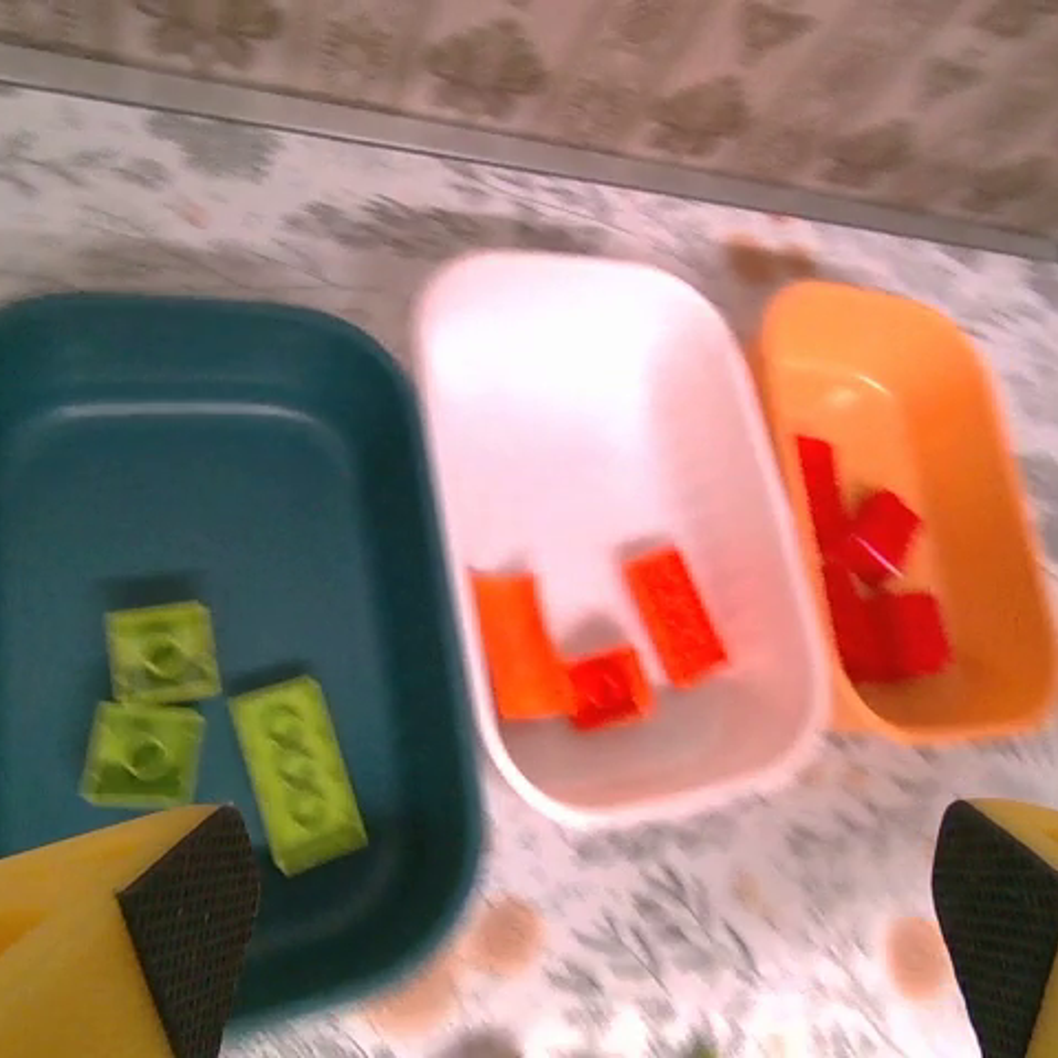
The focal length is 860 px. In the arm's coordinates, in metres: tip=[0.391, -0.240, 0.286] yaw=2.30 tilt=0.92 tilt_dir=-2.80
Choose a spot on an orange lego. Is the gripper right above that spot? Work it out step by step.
Orange lego: at (679, 627)
Going straight down, the gripper lands at: (280, 868)
Gap right in the picture ≈ 0.173 m
Gap up in the picture ≈ 0.107 m
Picture right, in the arm's axes = (cos(yaw), sin(yaw)) = (cos(2.30), sin(2.30)) = (-0.666, 0.746)
Picture up, in the arm's axes = (-sin(yaw), cos(yaw)) = (-0.746, -0.666)
Move = gap right * picture right + gap up * picture up = 0.173 * (-0.666, 0.746) + 0.107 * (-0.746, -0.666) = (-0.195, 0.058) m
Goal = tip + move = (0.391, -0.240) + (-0.195, 0.058) = (0.196, -0.182) m
Distance to move = sqrt((-0.195)^2 + 0.058^2) = 0.203 m
Lined up (within 0.02 m)? 0.203 >= 0.02, so no
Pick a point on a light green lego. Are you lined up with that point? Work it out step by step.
Light green lego: at (311, 816)
Going straight down, the gripper lands at: (280, 868)
Gap right in the picture ≈ 0.009 m
Gap up in the picture ≈ 0.017 m
Picture right, in the arm's axes = (cos(yaw), sin(yaw)) = (cos(2.30), sin(2.30)) = (-0.666, 0.746)
Picture up, in the arm's axes = (-sin(yaw), cos(yaw)) = (-0.746, -0.666)
Move = gap right * picture right + gap up * picture up = 0.009 * (-0.666, 0.746) + 0.017 * (-0.746, -0.666) = (-0.019, -0.005) m
Goal = tip + move = (0.391, -0.240) + (-0.019, -0.005) = (0.372, -0.245) m
Distance to move = sqrt((-0.019)^2 + (-0.005)^2) = 0.01965 m
Lined up (within 0.02 m)? 0.01965 < 0.02, so yes
